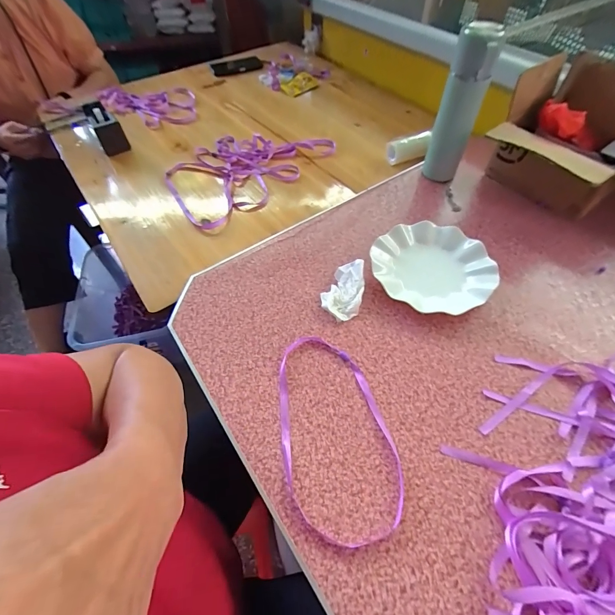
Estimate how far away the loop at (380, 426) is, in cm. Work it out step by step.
Edges: (300, 337), (368, 545)
Actual size ~ 26.8 cm
Apparent size = sqrt((368 - 300)**2 + (545 - 337)**2) = 219 px
Focal length ~ 330 px
Depth = focal length * actual size / apparent size = 330 * 26.8 / 219 = 40.4 cm
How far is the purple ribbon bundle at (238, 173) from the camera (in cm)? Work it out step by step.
Edges: (183, 214), (330, 139)
Actual size ~ 38.7 cm
Apparent size = sqrt((330 - 183)**2 + (214 - 139)**2) = 165 px
Depth = focal length * actual size / apparent size = 330 * 38.7 / 165 = 77.4 cm
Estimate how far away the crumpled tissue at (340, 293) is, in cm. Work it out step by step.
Edges: (363, 260), (328, 312)
Actual size ~ 9.6 cm
Apparent size = sqrt((363 - 328)**2 + (312 - 260)**2) = 63 px
Depth = focal length * actual size / apparent size = 330 * 9.6 / 63 = 50.3 cm
